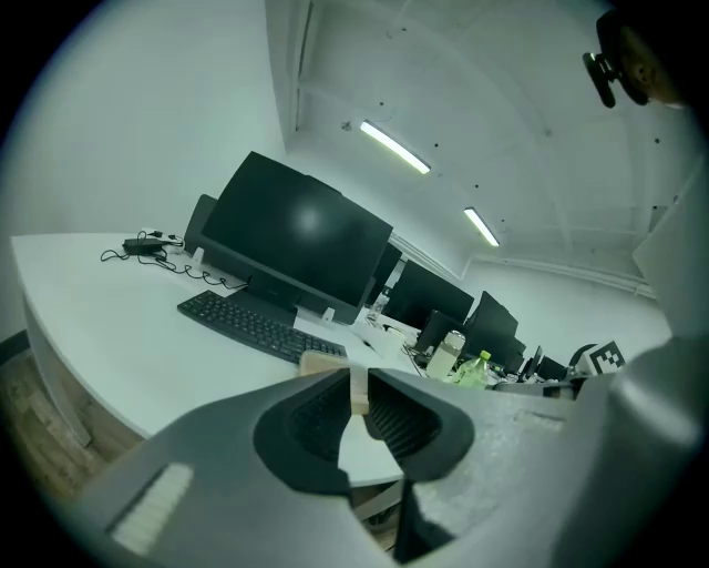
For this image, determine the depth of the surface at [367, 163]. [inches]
About 112.0 in from the camera.
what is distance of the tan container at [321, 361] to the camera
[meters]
Estimated at 0.318 m.
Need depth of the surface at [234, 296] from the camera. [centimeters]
About 42.5 cm from the camera.
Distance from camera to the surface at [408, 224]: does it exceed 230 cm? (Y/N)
Y.
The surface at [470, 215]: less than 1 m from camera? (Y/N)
N.
